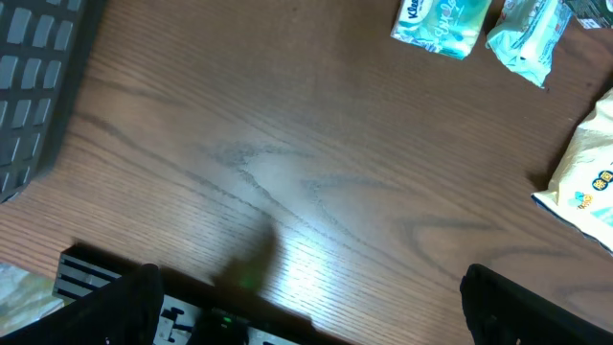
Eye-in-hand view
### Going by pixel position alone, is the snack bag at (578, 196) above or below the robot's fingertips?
above

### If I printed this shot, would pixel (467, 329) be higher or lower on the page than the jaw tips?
lower

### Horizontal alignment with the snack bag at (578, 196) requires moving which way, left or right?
right

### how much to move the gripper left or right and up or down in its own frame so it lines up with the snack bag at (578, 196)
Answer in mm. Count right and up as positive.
[267, -84]

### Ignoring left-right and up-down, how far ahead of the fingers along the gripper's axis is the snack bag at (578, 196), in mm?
194

